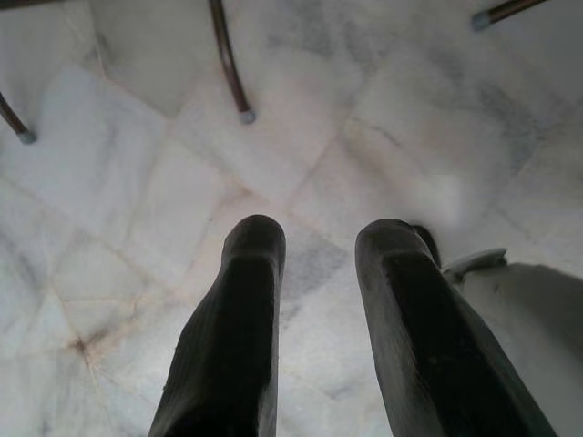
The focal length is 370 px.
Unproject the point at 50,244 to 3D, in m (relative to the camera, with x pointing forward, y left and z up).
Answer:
(0.656, 0.431, -0.047)

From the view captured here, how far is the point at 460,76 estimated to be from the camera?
52.2cm

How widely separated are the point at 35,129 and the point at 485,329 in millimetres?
766

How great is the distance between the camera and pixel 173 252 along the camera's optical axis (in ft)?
2.022

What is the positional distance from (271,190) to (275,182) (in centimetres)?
1.4

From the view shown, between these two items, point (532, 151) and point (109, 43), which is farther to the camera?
point (109, 43)

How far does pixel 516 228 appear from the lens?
1.726 feet

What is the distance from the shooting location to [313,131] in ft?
1.838

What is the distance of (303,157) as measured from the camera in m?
0.566

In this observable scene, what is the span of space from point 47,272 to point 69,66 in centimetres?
35.8

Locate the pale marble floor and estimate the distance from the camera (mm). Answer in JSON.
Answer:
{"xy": [137, 182], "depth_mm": 617}

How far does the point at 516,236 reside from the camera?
52.7 centimetres

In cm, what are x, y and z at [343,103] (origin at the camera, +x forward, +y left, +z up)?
(55.0, -7.2, 16.8)

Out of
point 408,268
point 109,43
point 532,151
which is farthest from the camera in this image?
point 109,43

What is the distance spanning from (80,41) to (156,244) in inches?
14.03

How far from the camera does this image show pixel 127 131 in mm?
612

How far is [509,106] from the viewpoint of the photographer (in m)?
0.516
